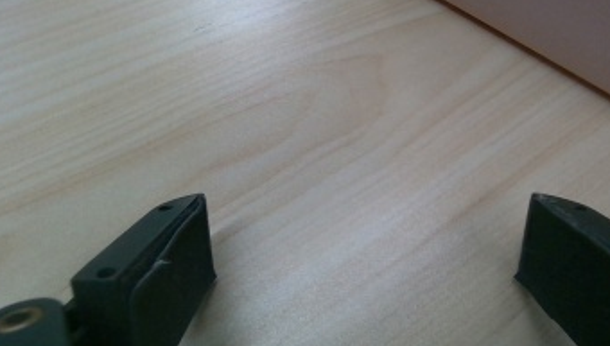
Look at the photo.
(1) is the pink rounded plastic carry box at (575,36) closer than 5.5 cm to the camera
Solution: no
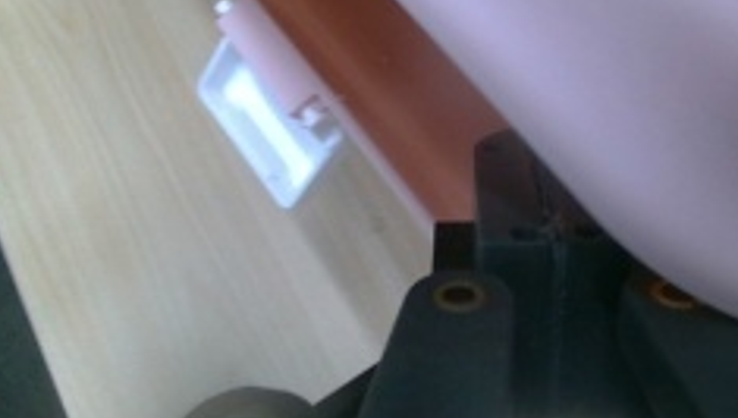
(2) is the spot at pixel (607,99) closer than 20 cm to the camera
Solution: yes
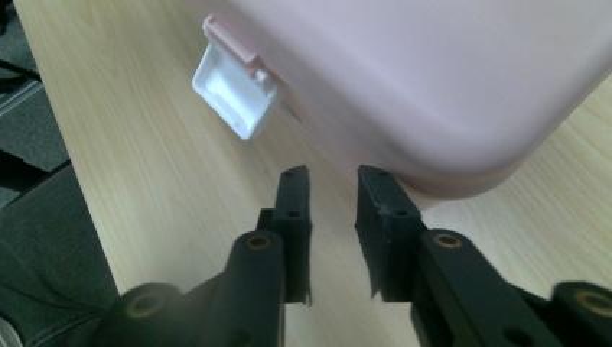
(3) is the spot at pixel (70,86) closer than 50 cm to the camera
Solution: yes
